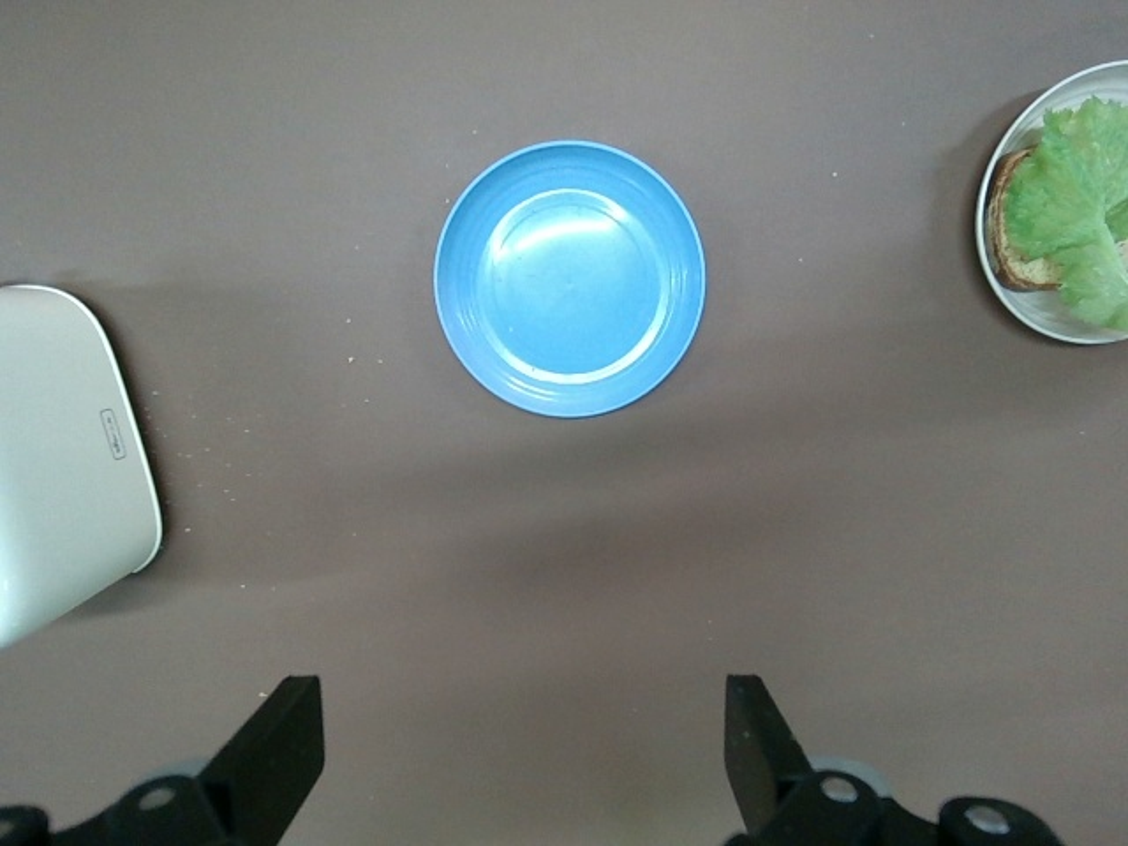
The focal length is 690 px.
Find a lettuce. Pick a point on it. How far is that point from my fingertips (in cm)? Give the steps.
Where the fingertips would meet: pixel (526, 688), depth ~ 16.4 cm
Lettuce: pixel (1067, 194), depth ~ 47.4 cm
Ahead = object depth - fingertip depth = 47.4 - 16.4 = 31.0 cm
Right of the fingertips ~ 35.8 cm
Down from the fingertips ~ -22.7 cm
Distance = sqrt(ahead**2 + right**2 + down**2) = sqrt(31.0**2 + 35.8**2 + (-22.7)**2) = 52.5 cm
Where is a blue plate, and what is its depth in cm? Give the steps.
Location: (570, 263)
Edges: (569, 141), (569, 416)
Apparent size = 416 - 141 = 275 px
Actual size ~ 19.9 cm
Depth = focal length * actual size / apparent size = 690 * 19.9 / 275 = 49.9 cm
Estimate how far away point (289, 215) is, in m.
0.507
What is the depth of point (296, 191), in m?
0.504
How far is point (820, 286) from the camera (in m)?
0.525
